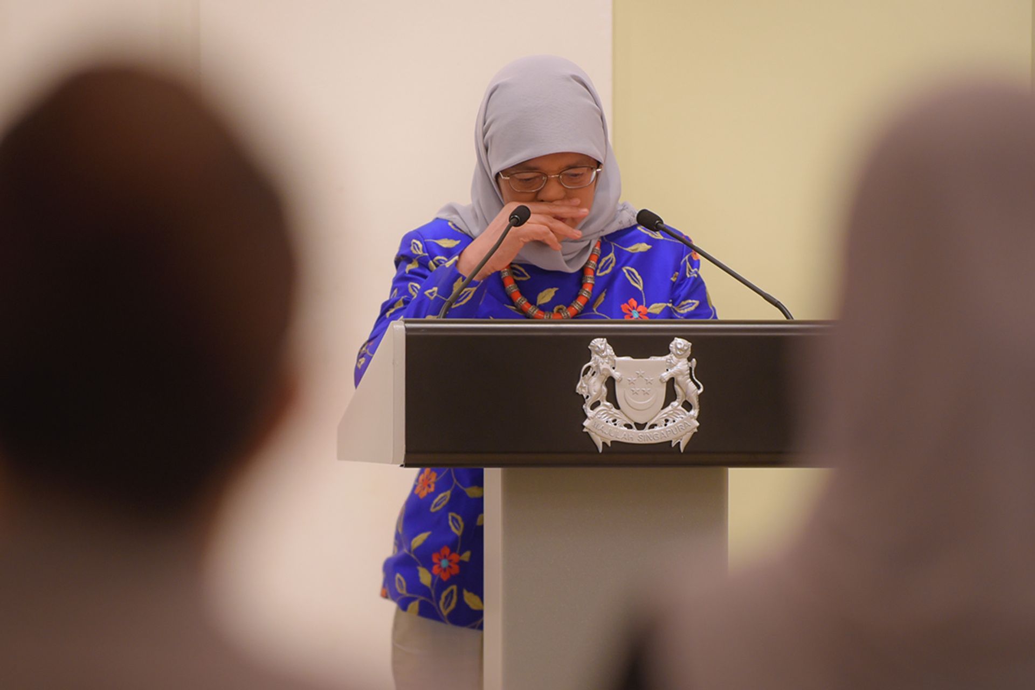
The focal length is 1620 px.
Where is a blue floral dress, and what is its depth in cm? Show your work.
Pixel: (449, 491)
Edge pixels: (387, 597), (626, 228)
Size in pixels = √((626 − 387)² + (597 − 228)²) = 440 px
True size ≈ 64.2 cm
Distance = focal length × true size ÷ size in pixels = 1620 × 64.2 ÷ 440 = 236.4 cm
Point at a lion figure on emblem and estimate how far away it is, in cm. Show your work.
Pixel: (682, 373)
Edge pixels: (675, 338), (695, 413)
Size in pixels = √((695 − 675)² + (413 − 338)²) = 78 px
True size ≈ 8.8 cm
Distance = focal length × true size ÷ size in pixels = 1620 × 8.8 ÷ 78 = 182.8 cm
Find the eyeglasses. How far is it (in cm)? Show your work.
Pixel: (542, 179)
Edge pixels: (501, 178), (599, 171)
Size in pixels = √((599 − 501)² + (178 − 171)²) = 98 px
True size ≈ 14.9 cm
Distance = focal length × true size ÷ size in pixels = 1620 × 14.9 ÷ 98 = 246.3 cm
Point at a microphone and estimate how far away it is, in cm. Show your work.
Pixel: (670, 232)
Edge pixels: (636, 213), (792, 317)
Size in pixels = √((792 − 636)² + (317 − 213)²) = 187 px
True size ≈ 26.7 cm
Distance = focal length × true size ÷ size in pixels = 1620 × 26.7 ÷ 187 = 231.3 cm
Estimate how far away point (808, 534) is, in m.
1.336
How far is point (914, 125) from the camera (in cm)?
129.9
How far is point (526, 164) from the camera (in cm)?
245.8
